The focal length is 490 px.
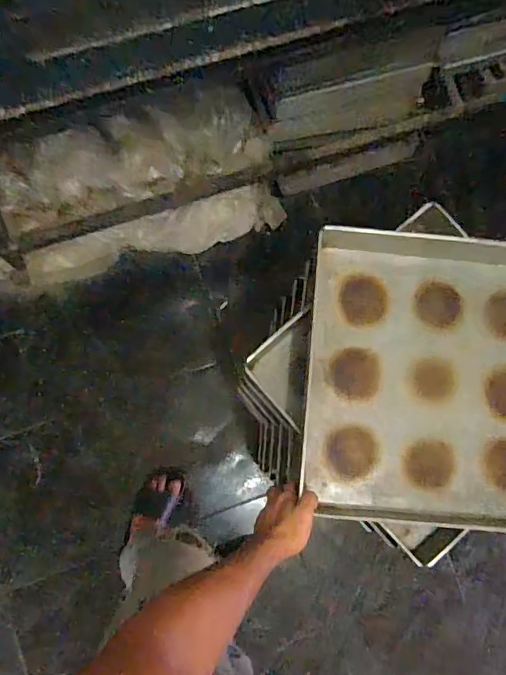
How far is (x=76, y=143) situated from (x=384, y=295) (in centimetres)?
83.2

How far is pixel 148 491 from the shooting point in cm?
130.6

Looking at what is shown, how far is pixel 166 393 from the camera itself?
147.5 cm

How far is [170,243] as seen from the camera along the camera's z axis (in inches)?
56.45

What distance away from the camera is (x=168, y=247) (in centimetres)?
143.8

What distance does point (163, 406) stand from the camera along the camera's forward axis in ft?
4.807

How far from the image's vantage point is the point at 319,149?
1.382 meters

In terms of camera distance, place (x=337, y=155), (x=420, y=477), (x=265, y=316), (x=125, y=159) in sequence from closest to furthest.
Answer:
(x=420, y=477)
(x=125, y=159)
(x=337, y=155)
(x=265, y=316)

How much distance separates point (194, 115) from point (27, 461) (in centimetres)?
101.9

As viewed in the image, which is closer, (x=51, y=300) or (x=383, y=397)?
(x=383, y=397)

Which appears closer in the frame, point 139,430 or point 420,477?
point 420,477

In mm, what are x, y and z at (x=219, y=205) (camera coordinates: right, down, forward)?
(-93, -354, 1404)

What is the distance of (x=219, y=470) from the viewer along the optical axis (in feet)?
4.336

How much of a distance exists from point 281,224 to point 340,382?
819mm

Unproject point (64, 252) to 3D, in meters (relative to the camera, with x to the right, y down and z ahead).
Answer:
(-0.497, -0.218, 1.336)

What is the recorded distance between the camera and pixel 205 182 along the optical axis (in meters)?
1.370

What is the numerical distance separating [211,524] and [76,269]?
78.3cm

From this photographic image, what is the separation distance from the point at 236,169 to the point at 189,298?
385 mm

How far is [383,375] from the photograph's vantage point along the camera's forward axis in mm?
755

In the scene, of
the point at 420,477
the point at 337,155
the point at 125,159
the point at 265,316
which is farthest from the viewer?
the point at 265,316

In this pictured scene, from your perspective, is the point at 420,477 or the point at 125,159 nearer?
the point at 420,477

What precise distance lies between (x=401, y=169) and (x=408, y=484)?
99.4 centimetres

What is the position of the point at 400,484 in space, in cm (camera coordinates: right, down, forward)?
(22.0, 22.1, 71.4)
